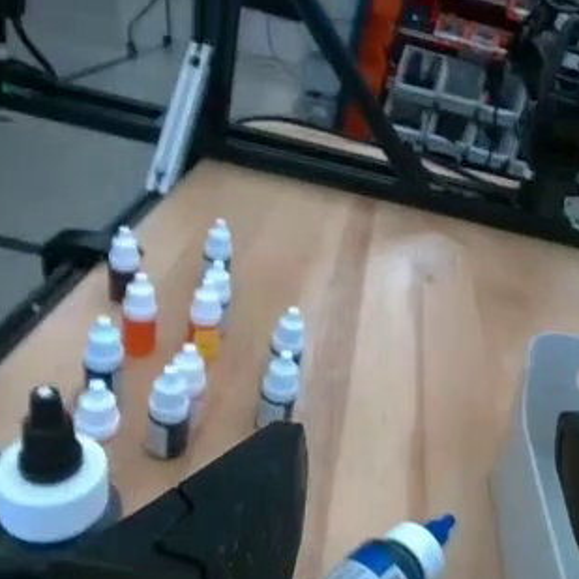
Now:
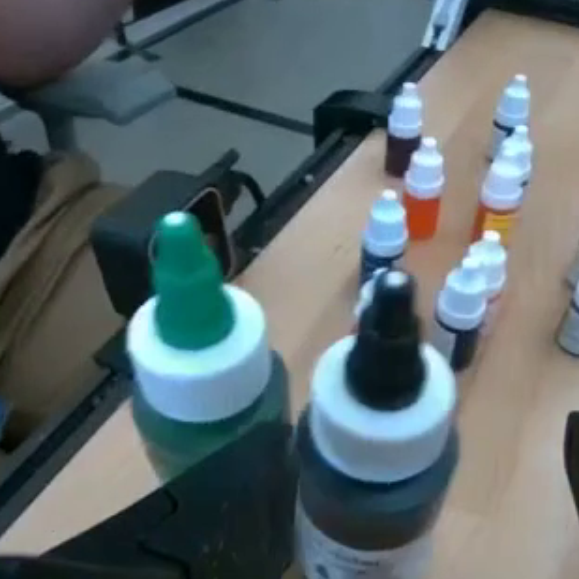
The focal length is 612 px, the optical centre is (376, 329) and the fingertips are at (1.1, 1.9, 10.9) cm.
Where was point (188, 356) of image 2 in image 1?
out of view
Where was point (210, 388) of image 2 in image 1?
out of view
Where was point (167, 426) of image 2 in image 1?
out of view
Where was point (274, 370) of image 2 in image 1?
out of view
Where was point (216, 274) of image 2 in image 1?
out of view
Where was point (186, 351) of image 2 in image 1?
out of view
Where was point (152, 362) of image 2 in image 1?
out of view
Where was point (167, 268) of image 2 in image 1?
out of view
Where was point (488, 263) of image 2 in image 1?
[187, 368]
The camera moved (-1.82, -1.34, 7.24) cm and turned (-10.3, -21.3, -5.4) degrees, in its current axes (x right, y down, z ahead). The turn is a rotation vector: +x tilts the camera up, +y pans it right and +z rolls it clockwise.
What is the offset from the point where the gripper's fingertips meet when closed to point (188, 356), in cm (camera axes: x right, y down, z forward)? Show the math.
Match in image 1: out of view, so can't triangulate
Estimated depth ≈ 11.6 cm
Right of the camera = (x - centre x) × depth / focal length = (188 - 376) × 11.6 / 612 = -3.6 cm
Down from the camera = (y - centre y) × depth / focal length = (356 - 329) × 11.6 / 612 = 0.5 cm
Offset = (right, down, depth) - fingertips = (-3.6, 0.5, 11.6) - (1.1, 1.9, 10.9) = (-4.7, -1.4, 0.7) cm
If I closed now, would that point be between the fingertips? maybe
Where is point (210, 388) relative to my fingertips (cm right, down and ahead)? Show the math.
Match in image 1: out of view, so can't triangulate
Estimated depth ≈ 11.6 cm
Right of the camera = (x - centre x) × depth / focal length = (210 - 376) × 11.6 / 612 = -3.1 cm
Down from the camera = (y - centre y) × depth / focal length = (388 - 329) × 11.6 / 612 = 1.1 cm
Offset = (right, down, depth) - fingertips = (-3.1, 1.1, 11.6) - (1.1, 1.9, 10.9) = (-4.2, -0.8, 0.7) cm
If I closed now, would that point be between the fingertips? maybe
